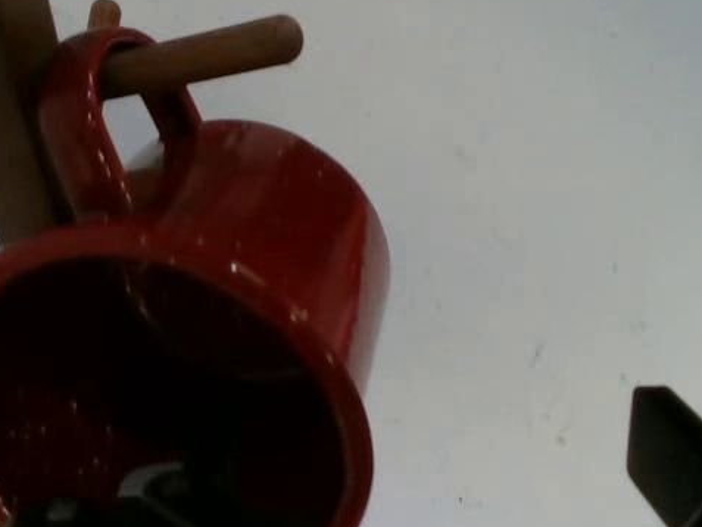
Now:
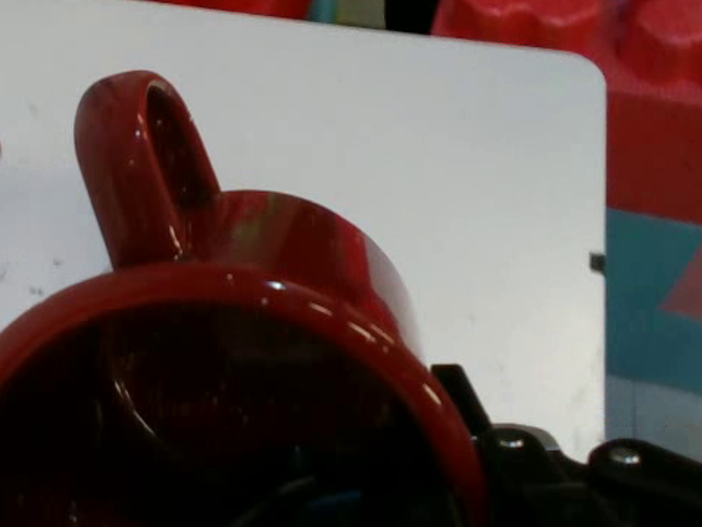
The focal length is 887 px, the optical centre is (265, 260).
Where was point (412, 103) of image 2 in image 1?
[558, 17]
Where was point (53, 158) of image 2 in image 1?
hidden
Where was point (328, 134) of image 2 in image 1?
[464, 44]
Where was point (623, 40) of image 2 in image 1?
out of view
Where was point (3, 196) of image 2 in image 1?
hidden
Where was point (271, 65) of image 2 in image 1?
out of view
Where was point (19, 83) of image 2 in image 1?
out of view
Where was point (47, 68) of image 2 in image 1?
out of view
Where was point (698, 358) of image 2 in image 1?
out of view
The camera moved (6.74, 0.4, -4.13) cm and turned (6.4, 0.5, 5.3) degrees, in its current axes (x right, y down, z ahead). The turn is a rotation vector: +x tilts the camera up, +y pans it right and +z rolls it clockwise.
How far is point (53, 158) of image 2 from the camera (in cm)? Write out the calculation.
Match in image 1: hidden, so can't triangulate
Depth by eye ≈ 62.5 cm
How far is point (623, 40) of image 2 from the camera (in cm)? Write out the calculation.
Match in image 1: out of view, so can't triangulate
Depth by eye ≈ 79.0 cm
